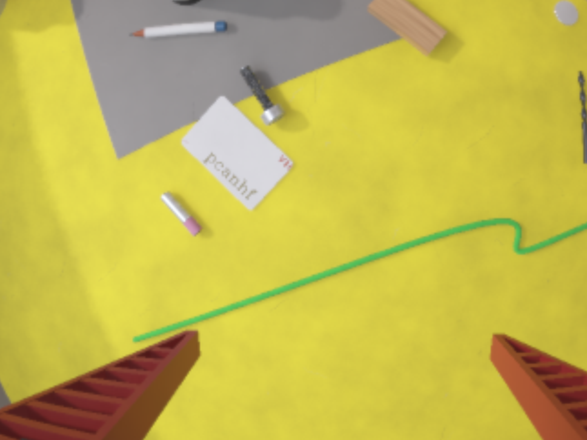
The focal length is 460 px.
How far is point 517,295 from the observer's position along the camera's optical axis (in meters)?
0.371

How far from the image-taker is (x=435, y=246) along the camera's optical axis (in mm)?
373

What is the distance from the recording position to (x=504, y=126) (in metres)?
0.354

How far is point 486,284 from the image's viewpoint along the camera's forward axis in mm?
372

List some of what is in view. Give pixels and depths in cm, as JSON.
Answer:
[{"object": "battery", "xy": [180, 213], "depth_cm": 38.2}, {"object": "block", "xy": [406, 20], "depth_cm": 33.8}, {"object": "bolt", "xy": [262, 97], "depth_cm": 35.8}, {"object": "pen", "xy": [182, 30], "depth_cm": 36.3}, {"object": "card", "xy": [237, 153], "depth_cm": 37.9}]

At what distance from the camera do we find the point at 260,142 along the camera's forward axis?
0.376 m

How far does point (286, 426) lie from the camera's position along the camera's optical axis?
0.409 metres

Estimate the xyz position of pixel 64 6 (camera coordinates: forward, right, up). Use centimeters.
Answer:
(38.2, -23.2, 20.7)

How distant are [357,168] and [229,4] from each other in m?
0.181

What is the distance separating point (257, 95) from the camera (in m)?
0.359

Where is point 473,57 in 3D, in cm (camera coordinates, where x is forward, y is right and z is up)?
(35.0, 15.0, 14.0)

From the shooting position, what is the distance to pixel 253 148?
1.236 ft
